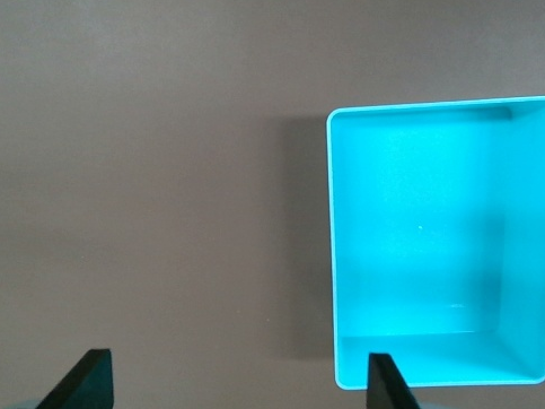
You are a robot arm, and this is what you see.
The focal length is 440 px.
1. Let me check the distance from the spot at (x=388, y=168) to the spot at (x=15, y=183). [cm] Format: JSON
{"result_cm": 48.9}
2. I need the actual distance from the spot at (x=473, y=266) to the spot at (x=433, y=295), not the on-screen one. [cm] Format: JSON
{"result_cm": 6.4}
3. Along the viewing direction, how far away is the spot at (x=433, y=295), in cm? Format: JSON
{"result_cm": 58.0}
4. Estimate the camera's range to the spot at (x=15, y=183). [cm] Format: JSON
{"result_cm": 57.6}
